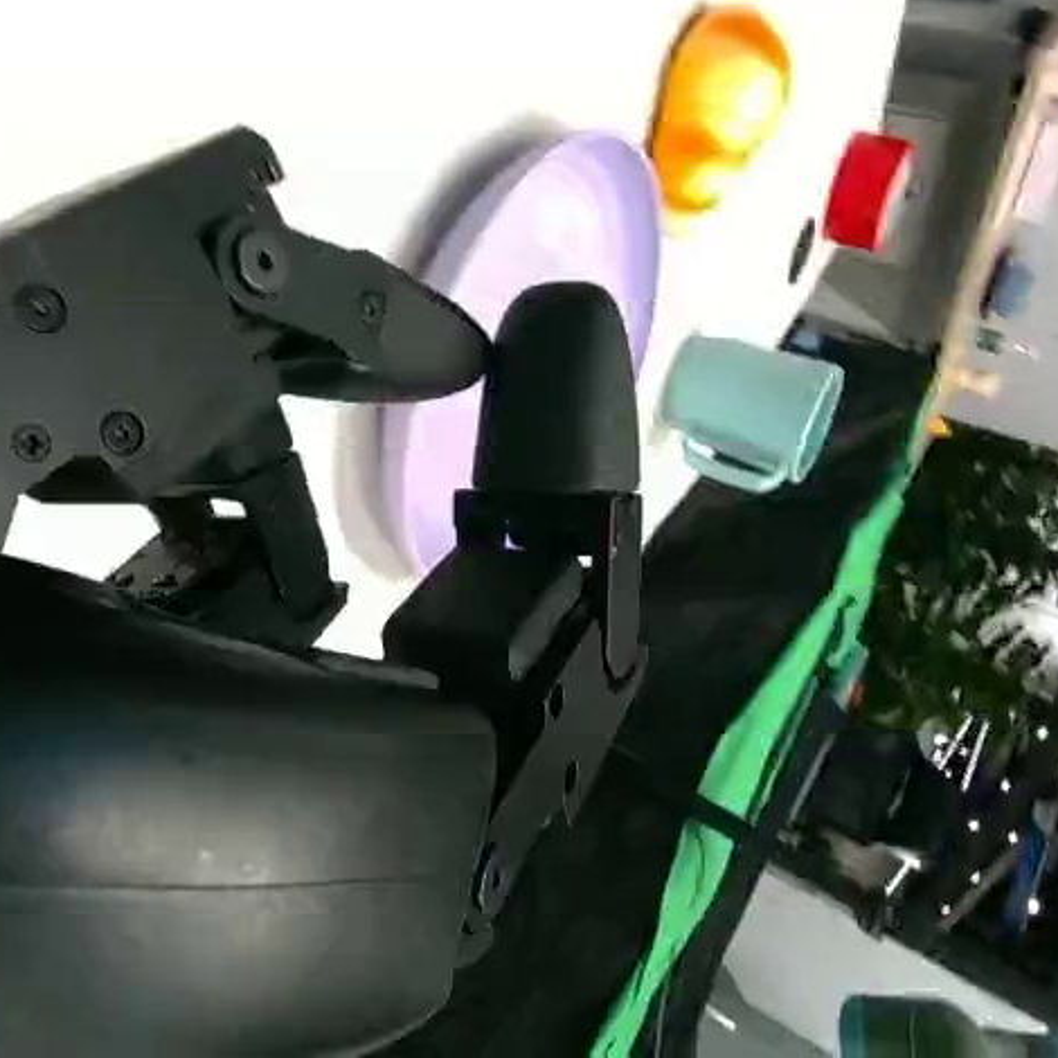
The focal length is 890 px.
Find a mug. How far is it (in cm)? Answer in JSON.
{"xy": [750, 413], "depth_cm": 54.7}
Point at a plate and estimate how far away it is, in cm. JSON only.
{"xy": [561, 226], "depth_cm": 37.0}
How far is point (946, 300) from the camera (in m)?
2.07
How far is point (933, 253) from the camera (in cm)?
205.2
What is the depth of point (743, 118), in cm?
40.6
